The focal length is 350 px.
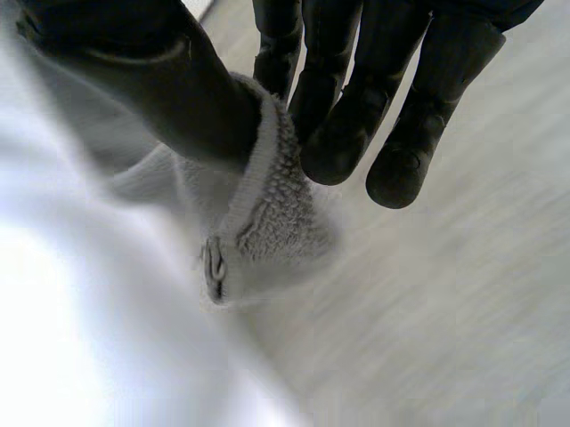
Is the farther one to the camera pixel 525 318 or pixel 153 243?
pixel 153 243

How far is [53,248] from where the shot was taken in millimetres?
530

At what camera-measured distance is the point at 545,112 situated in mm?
487

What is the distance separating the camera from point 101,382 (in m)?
0.427

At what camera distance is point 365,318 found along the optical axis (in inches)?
22.08

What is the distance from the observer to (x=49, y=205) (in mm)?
595

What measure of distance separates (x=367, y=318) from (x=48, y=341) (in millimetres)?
442

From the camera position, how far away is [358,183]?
0.603m

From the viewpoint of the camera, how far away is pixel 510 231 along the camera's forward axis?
1.589 ft

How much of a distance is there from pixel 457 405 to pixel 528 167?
0.346 meters

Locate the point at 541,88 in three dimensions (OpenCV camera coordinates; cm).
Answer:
(37.0, -17.4, 49.4)

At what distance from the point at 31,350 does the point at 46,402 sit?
2.50 inches

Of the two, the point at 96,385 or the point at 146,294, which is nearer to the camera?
the point at 96,385

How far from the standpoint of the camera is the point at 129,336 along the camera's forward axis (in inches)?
19.80

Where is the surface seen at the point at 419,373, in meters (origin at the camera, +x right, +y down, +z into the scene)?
(0.202, 0.238, 0.510)

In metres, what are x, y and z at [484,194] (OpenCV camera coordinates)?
(0.296, -0.024, 0.508)

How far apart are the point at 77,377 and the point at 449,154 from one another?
59.1 centimetres

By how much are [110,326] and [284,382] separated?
304 mm

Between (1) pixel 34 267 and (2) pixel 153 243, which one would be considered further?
(2) pixel 153 243

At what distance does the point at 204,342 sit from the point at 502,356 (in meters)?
0.450

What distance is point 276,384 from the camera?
0.614 metres
